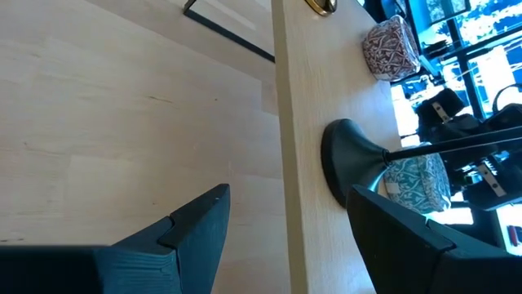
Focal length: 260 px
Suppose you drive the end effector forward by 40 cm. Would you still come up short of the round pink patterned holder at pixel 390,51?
no

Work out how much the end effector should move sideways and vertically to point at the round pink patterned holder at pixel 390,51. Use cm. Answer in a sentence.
Lining the jaws up with the round pink patterned holder at pixel 390,51 requires a translation of 11.4 cm right and 5.8 cm up.

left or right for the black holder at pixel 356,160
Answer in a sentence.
To reach the black holder at pixel 356,160, the hand has to go right.

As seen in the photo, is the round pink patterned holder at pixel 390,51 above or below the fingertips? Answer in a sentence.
In the photo, the round pink patterned holder at pixel 390,51 is above the fingertips.

